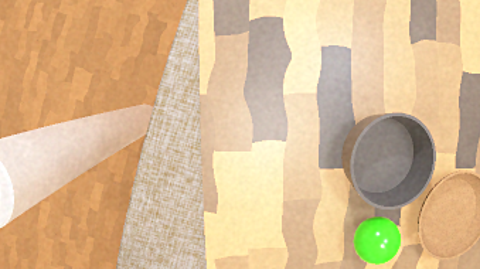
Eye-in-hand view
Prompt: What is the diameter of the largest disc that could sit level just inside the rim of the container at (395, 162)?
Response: about 81 millimeters

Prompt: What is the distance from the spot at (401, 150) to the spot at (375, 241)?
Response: about 92 millimeters

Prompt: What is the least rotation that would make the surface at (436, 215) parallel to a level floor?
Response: about 0°

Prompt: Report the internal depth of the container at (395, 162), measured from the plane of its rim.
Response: about 31 millimeters

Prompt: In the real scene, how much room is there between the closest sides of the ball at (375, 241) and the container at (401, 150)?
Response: about 13 millimeters

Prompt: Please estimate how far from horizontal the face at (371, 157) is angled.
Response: about 0°

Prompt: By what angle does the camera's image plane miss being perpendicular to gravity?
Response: about 8°

